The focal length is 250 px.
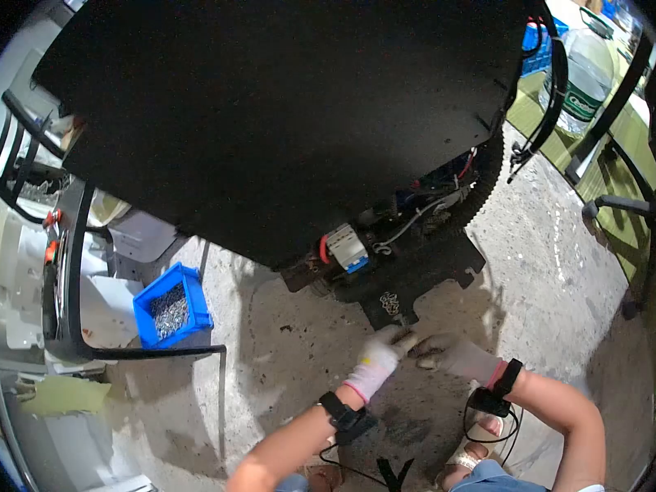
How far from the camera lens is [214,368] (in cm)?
60.9

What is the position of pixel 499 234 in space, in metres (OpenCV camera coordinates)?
(0.419, -0.033, 0.517)

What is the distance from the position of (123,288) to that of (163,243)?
9.53 inches

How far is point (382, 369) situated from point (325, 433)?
0.121m

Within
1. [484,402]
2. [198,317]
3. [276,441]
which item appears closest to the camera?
[276,441]

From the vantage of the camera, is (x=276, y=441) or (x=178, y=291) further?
(x=178, y=291)

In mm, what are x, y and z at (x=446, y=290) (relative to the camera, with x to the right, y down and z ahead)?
(259, 95, 504)

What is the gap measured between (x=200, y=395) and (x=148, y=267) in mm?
485

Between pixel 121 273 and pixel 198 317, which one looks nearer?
pixel 198 317

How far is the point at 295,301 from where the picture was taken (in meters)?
0.596

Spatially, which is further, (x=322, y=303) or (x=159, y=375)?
(x=159, y=375)

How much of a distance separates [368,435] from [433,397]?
0.573ft

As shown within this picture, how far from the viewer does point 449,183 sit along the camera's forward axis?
15.17 inches

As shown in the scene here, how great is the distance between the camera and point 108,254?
686 millimetres

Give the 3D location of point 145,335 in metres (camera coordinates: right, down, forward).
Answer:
(-0.596, 0.282, 0.630)

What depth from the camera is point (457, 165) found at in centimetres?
37.5

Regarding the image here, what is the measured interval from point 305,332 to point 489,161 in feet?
1.737

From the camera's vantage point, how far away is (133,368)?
0.702 meters

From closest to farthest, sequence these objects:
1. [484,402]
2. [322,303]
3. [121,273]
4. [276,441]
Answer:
[276,441]
[484,402]
[322,303]
[121,273]

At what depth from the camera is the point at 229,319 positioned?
63.8cm

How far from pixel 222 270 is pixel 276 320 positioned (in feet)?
0.765

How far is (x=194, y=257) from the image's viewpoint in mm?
732

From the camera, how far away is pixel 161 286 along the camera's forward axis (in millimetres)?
691
